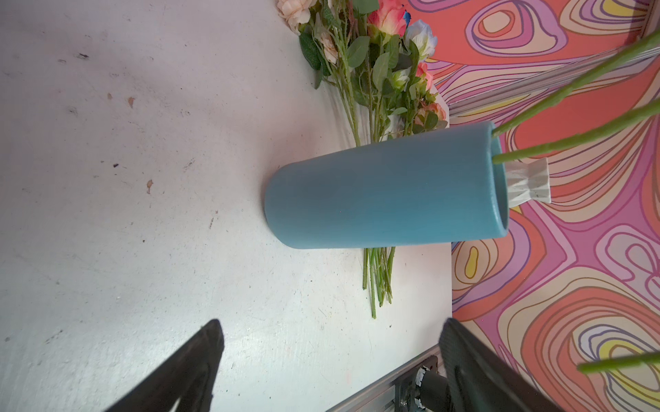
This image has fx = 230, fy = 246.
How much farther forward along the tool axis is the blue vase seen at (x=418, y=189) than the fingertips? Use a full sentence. Measured along the approach axis, the fingertips are short of the blue vase seen at (x=418, y=189) by 0.073 metres.
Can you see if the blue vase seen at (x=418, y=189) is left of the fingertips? no
